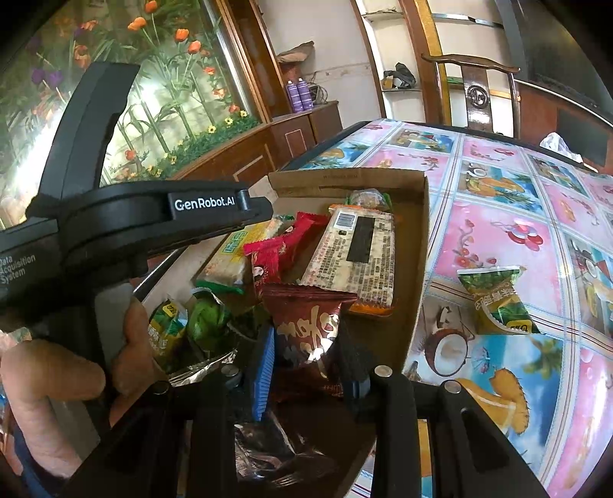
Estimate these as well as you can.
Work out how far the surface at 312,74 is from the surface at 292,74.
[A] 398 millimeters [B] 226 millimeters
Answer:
[B] 226 millimeters
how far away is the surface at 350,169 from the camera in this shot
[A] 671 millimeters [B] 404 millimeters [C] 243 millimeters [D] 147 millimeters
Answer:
[C] 243 millimeters
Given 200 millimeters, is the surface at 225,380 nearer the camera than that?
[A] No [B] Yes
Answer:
[B] Yes
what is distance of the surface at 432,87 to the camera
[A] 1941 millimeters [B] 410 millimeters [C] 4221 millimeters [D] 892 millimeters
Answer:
[D] 892 millimeters
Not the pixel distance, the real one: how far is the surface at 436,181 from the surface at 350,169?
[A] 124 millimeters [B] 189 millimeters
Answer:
[A] 124 millimeters
